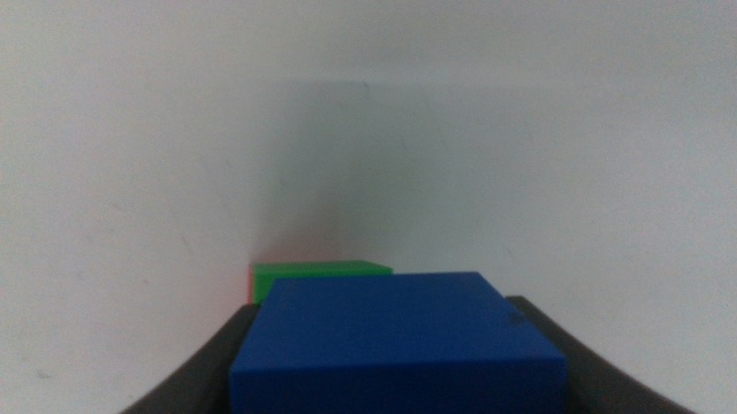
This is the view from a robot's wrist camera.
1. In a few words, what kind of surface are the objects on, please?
A plain, whitish surface
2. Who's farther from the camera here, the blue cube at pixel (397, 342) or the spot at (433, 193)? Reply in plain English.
The spot at (433, 193) is more distant.
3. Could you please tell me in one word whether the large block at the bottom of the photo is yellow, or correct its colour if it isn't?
Blue
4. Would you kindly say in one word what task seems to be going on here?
Stacking
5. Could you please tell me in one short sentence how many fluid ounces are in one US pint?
There are 16 US fluid ounces in one US pint.
